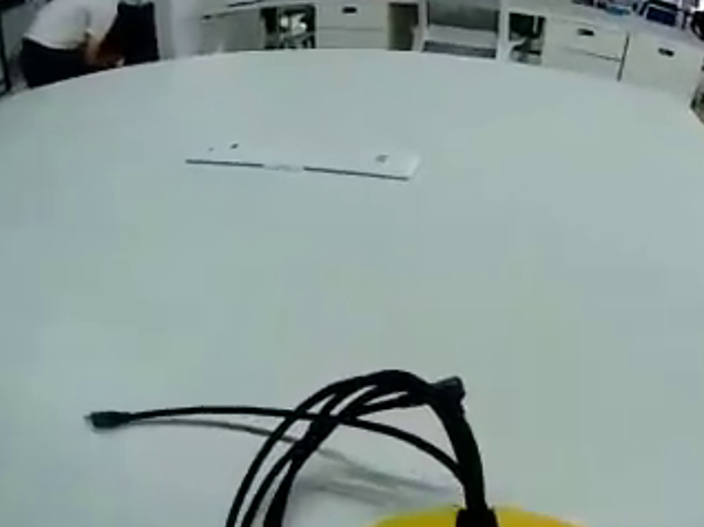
I'd like to know which is nearer the camera: the spot at (145, 200) or the spot at (222, 36). -> the spot at (145, 200)
Looking at this photo, what's the depth of the spot at (638, 468)? [cm] -> 20.9 centimetres
Roughly how far is the spot at (206, 517) from the spot at (665, 32) in the actual scene? [cm] -> 287.6 centimetres
Estimate depth: the spot at (206, 517). [cm] -> 21.9 centimetres
